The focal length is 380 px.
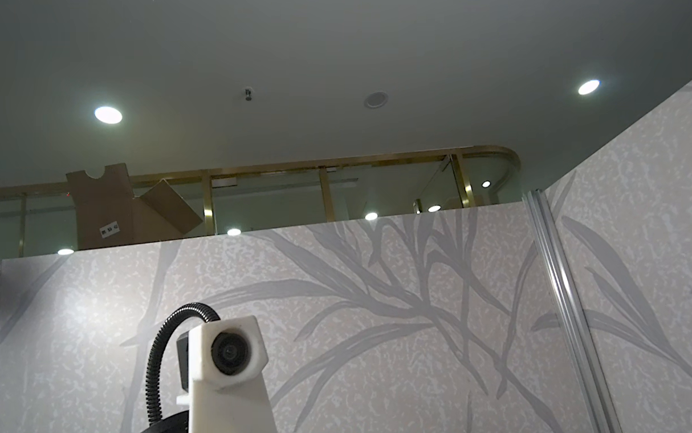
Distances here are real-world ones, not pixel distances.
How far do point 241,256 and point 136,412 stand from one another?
29.0 cm

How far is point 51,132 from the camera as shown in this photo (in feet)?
6.713

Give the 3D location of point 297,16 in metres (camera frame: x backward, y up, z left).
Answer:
(-1.744, 0.788, 0.209)

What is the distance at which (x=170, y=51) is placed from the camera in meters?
1.771

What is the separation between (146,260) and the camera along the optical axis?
2.234 feet

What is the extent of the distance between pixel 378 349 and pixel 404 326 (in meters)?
0.065

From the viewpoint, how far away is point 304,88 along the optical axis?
2.105 metres

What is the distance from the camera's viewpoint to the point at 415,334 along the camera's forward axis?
0.706 metres

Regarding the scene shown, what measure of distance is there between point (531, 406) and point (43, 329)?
2.824 ft

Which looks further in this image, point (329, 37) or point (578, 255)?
point (329, 37)

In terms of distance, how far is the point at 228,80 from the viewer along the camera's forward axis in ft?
6.472

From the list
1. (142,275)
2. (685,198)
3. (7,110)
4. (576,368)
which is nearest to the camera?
(685,198)

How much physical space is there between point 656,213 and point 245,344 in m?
0.670

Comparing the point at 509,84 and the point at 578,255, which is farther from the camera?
the point at 509,84

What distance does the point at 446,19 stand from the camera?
1899 mm

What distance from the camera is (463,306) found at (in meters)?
0.739

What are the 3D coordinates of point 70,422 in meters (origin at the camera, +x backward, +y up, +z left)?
(-0.574, -0.302, 0.429)

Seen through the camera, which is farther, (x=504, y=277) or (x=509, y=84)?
(x=509, y=84)

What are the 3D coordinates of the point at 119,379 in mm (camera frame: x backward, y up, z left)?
(-607, -249, 368)

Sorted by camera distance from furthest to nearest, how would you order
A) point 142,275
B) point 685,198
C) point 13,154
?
point 13,154 > point 142,275 > point 685,198

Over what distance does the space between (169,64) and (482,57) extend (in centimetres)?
157.9

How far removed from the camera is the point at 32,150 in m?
2.139

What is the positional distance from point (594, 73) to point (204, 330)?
2889mm
